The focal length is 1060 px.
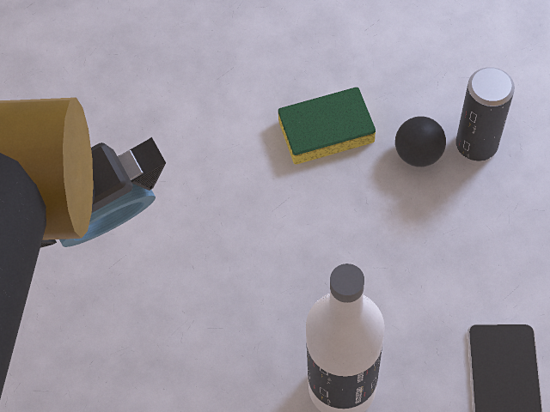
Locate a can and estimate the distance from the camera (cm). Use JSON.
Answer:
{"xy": [484, 113], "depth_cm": 121.1}

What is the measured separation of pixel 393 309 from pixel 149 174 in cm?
41.7

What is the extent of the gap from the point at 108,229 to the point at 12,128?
39.2 cm

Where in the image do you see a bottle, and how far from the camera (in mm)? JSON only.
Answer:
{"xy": [344, 344], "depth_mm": 986}

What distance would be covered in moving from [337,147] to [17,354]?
454 mm

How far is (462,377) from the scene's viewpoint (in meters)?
1.184

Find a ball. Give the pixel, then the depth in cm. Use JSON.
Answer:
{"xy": [420, 142], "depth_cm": 126.0}

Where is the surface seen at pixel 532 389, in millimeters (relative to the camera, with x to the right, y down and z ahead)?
(284, 203, 1166)

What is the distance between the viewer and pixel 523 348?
118.8cm

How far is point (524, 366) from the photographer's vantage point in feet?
3.867

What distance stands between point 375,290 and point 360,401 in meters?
0.160

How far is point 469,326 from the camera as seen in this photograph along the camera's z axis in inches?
47.42

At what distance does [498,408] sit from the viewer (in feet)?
3.799

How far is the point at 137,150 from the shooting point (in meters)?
0.909

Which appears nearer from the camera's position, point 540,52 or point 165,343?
point 165,343

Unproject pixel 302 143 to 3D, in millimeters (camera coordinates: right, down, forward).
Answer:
(33, -76, 1298)

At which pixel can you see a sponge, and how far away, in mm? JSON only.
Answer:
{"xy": [326, 125], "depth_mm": 1309}

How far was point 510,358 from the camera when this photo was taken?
1183 mm

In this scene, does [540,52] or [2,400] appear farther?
[540,52]

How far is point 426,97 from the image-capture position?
135.7 centimetres
